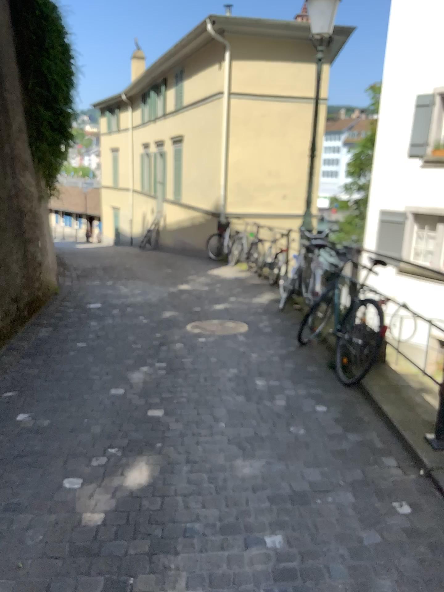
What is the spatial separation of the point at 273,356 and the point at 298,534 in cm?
256

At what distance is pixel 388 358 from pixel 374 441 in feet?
4.81

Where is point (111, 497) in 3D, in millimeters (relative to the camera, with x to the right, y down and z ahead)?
(-536, 971, 2393)

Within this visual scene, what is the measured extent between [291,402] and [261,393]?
0.27m

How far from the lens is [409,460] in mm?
2719

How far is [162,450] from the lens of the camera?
9.32ft

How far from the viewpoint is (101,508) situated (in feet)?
7.56

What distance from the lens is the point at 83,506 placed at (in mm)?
2322

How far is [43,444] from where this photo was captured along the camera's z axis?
2.93 metres

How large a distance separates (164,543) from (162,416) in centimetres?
127

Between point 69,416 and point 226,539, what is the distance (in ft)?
5.26

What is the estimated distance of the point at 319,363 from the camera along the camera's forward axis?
175 inches

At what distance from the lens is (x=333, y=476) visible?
2559 mm

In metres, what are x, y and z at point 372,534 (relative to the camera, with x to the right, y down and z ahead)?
(0.63, 1.01, 2.12)

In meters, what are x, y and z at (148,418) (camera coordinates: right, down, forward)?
(-0.49, 0.81, 3.27)

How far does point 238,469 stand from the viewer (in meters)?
2.64

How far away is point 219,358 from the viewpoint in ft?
14.9
